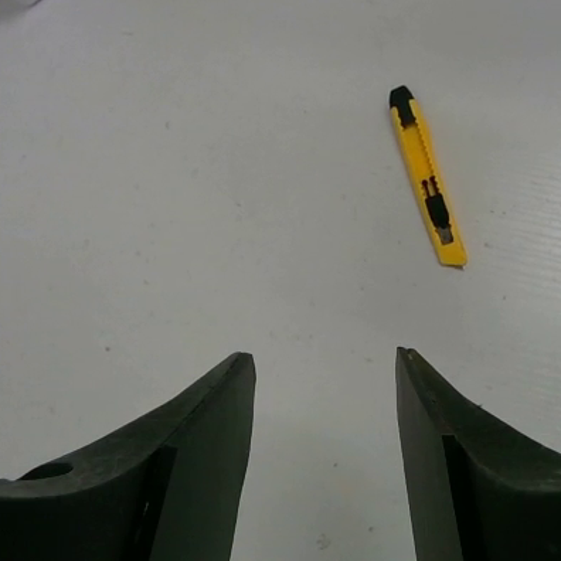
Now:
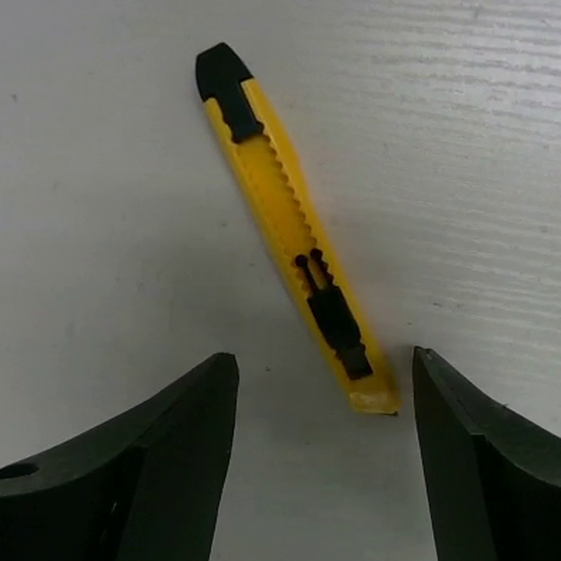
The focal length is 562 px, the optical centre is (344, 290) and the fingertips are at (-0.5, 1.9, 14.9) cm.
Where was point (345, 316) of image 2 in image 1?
[442, 208]
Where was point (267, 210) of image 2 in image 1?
[414, 162]
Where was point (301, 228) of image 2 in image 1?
[428, 170]
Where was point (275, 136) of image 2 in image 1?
[421, 125]
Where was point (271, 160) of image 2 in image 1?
[418, 138]
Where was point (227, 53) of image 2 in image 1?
[405, 90]
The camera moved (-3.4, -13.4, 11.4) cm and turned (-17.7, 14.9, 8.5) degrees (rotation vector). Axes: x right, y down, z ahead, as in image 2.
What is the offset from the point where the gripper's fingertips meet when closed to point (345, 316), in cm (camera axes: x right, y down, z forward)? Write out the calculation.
Same point in image 1: (442, 208)
Lens distortion: small
Corrected for the turn = (442, 208) rotated by (17.7, -14.9, -8.5) degrees = (268, 13)
Shift in y = 13 - 316 = -303 px
Pixels from centre = 13 - 290 = -277 px
Depth = (focal length × move down - pixels from centre × move ahead) / shift = (562 × (-13.4) - (-277) × 11.4) / (-303) = (-7530.8 - (-3157.8)) / (-303) = -4373 / (-303) = 14.4 cm
Right of the camera = (x - centre x) × depth / focal length = (345 - 344) × 14.4 / 562 = 0.0 cm
Down from the camera = (y - centre y) × depth / focal length = (316 - 290) × 14.4 / 562 = 0.7 cm
Offset = (right, down, depth) - fingertips = (0.0, 0.7, 14.4) - (-0.5, 1.9, 14.9) = (0.5, -1.2, -0.5) cm
Between the fingers? maybe
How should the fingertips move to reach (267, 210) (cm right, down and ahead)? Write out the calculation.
Same point in image 1: (414, 162)
Lens distortion: small
Corrected for the turn = (414, 162) rotated by (17.7, -14.9, -8.5) degrees = (229, -42)
Shift in y = -42 - 210 = -252 px
Pixels from centre = -42 - 290 = -332 px
Depth = (focal length × move down - pixels from centre × move ahead) / shift = (562 × (-13.4) - (-332) × 11.4) / (-252) = (-7530.8 - (-3784.8)) / (-252) = -3746 / (-252) = 14.9 cm
Right of the camera = (x - centre x) × depth / focal length = (267 - 344) × 14.9 / 562 = -2.0 cm
Down from the camera = (y - centre y) × depth / focal length = (210 - 290) × 14.9 / 562 = -2.1 cm
Offset = (right, down, depth) - fingertips = (-2.0, -2.1, 14.9) - (-0.5, 1.9, 14.9) = (-1.5, -4.0, 0.0) cm
Between the fingers? no
